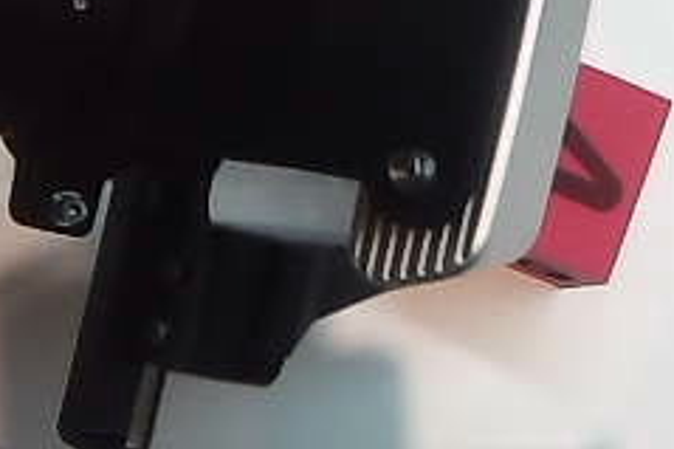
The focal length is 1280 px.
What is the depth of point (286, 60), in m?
0.20
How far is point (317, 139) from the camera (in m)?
0.20
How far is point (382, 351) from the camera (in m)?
0.36
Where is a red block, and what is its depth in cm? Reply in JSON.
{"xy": [616, 117], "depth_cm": 31.8}
